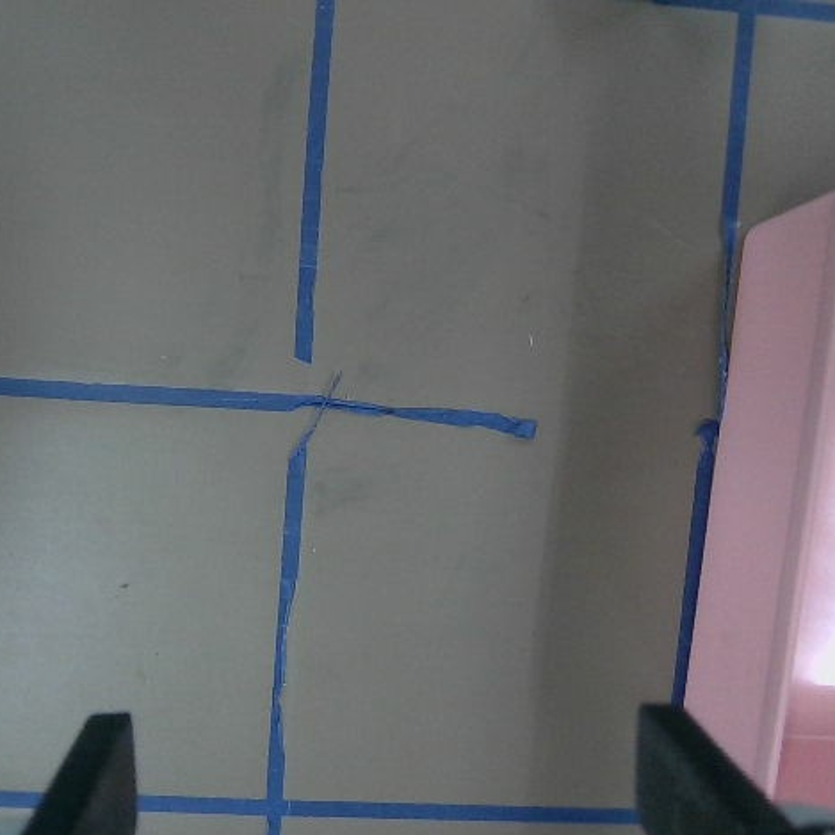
Gripper needs to go left or right to reach the pink bin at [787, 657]?
=> Right
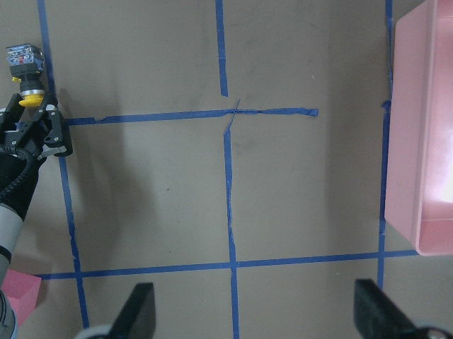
Gripper needs to go left or right to reach the pink bin at [419, 201]?
=> Right
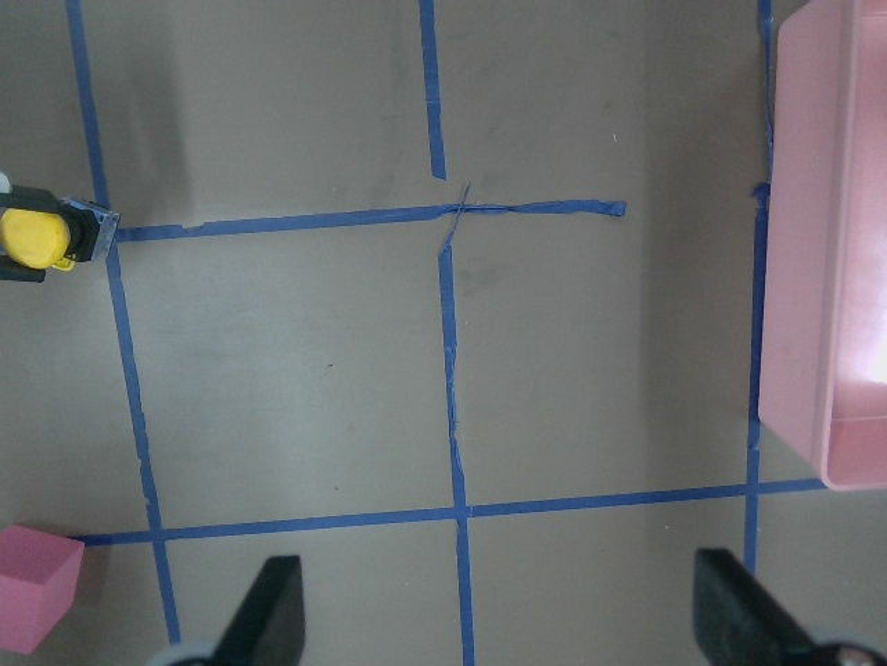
Gripper needs to go left or right to reach the pink bin at [823, 364]?
=> Right
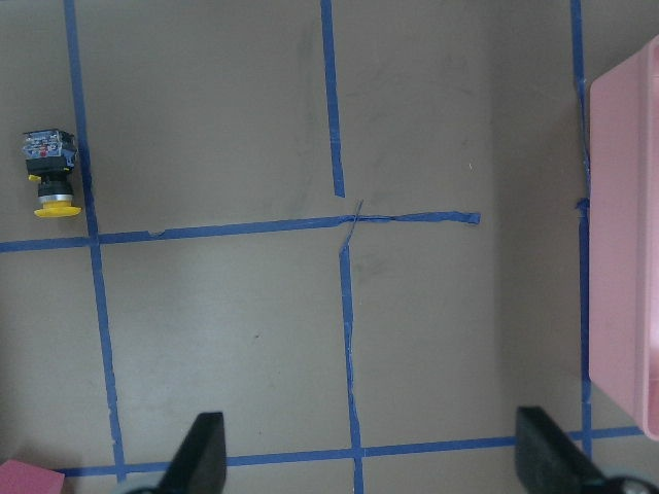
Gripper needs to go left or right to reach the pink bin at [625, 93]?
=> Right
